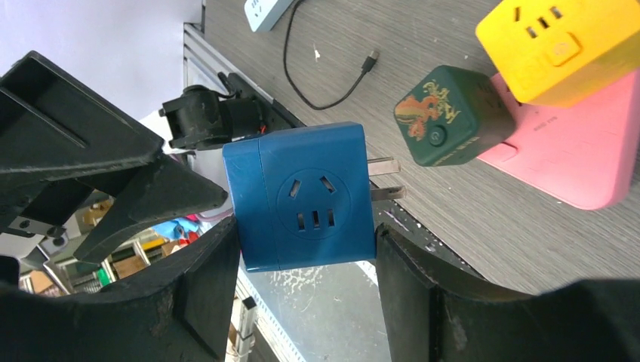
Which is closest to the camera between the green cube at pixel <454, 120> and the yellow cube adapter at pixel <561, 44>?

In this photo, of the green cube at pixel <454, 120> and the yellow cube adapter at pixel <561, 44>, the one closer to the camera is the yellow cube adapter.

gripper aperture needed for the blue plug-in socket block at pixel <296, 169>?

Edge to edge, the blue plug-in socket block at pixel <296, 169> spans 5.6 centimetres.

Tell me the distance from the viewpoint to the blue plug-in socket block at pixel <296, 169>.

From the viewpoint of this photo, the blue plug-in socket block at pixel <296, 169> is 13.2 centimetres away.

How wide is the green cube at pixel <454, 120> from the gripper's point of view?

The span of the green cube at pixel <454, 120> from edge to edge is 7.2 centimetres.

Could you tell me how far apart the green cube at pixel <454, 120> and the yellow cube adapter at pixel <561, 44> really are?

A straight line from the green cube at pixel <454, 120> to the yellow cube adapter at pixel <561, 44> would be 6.8 centimetres long.

